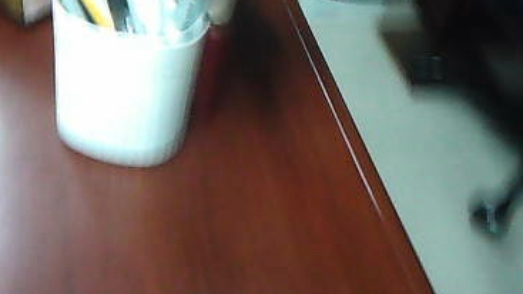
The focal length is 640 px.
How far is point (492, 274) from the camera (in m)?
1.301
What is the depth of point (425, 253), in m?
1.308
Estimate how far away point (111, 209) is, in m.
0.396
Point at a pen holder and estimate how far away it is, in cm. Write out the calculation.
Location: (123, 84)
Endpoints: (55, 77), (190, 99)
Size in the image = sqrt((190 - 55)^2 + (99 - 77)^2) = 137 px
Physical size: about 8.2 cm
Distance from the camera = focal length * physical size / size in the image = 640 * 8.2 / 137 = 38.3 cm
